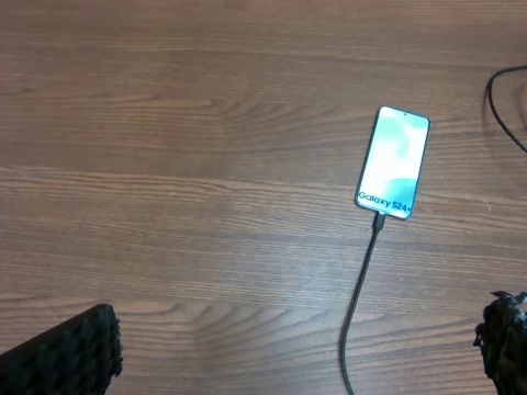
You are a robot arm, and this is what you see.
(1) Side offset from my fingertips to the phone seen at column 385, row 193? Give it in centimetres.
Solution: Right by 12.6 centimetres
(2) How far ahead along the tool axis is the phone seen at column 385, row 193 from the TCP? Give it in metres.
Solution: 0.358 metres
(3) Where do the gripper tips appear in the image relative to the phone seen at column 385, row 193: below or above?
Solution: Below
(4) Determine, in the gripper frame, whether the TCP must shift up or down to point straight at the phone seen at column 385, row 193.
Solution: Down
